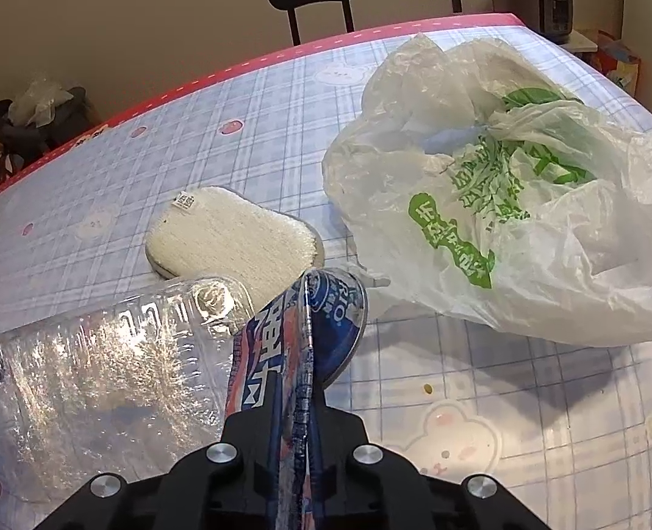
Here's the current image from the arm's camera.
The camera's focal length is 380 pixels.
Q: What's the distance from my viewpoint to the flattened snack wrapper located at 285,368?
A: approximately 11.4 cm
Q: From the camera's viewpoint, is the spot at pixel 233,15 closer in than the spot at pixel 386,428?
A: no
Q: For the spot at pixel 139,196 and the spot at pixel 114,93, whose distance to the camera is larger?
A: the spot at pixel 114,93
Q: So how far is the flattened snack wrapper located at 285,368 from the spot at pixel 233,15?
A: approximately 129.1 cm
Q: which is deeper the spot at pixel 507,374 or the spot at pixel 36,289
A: the spot at pixel 36,289
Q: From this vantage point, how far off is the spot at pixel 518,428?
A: approximately 16.3 cm
